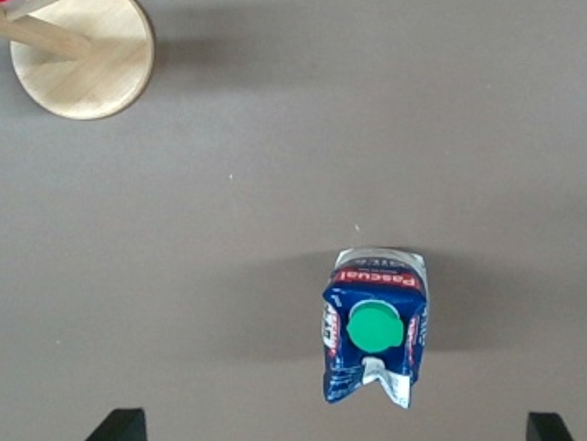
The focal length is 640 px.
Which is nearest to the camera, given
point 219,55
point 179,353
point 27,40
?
point 27,40

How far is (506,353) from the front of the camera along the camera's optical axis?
586 millimetres

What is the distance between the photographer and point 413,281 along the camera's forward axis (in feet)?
1.408

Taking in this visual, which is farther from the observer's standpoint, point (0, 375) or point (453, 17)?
point (0, 375)

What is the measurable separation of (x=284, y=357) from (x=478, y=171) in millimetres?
251

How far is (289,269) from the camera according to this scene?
1.984 feet

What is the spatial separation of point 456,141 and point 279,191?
0.168 meters

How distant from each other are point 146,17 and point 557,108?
0.380 metres

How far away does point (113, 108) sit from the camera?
0.599 meters

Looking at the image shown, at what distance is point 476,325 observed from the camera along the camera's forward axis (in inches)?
23.09

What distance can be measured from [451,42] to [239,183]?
231 millimetres

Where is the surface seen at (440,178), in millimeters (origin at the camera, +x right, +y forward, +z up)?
(134, 575, 39)

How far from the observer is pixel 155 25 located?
0.595 metres

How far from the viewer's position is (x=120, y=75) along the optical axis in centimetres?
59.4

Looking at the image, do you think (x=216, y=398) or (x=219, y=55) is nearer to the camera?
(x=219, y=55)

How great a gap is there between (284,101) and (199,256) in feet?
0.535

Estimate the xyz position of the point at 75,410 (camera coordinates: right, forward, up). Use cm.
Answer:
(-20.7, 65.1, -18.2)

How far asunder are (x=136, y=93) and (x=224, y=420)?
0.316 m

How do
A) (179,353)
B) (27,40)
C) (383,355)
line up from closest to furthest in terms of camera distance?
(383,355), (27,40), (179,353)

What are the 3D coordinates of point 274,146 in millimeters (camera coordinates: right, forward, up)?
(-16, 593, 67)

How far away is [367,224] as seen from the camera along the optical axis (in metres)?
0.589

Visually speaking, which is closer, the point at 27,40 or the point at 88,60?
the point at 27,40

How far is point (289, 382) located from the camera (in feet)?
2.028
